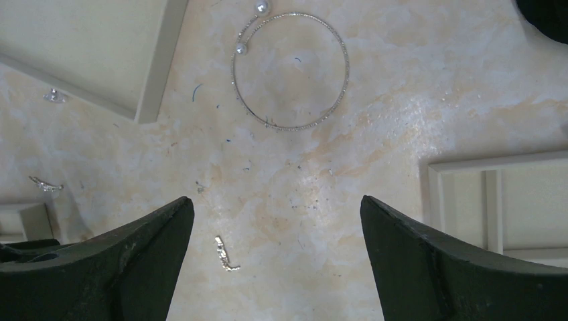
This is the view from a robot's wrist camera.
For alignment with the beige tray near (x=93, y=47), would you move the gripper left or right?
left

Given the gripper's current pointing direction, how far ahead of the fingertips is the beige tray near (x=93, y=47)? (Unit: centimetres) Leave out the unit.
21.0

